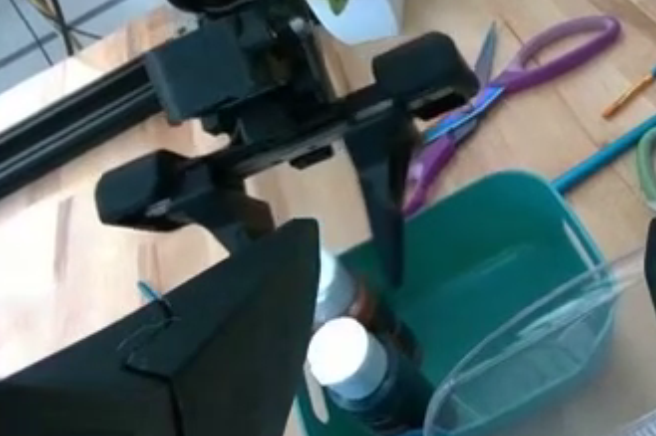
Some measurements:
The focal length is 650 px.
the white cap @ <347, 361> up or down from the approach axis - down
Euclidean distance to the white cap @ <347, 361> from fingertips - 165 mm
